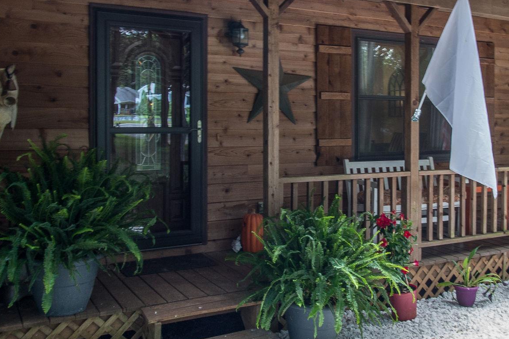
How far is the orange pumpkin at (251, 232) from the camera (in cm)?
482.0
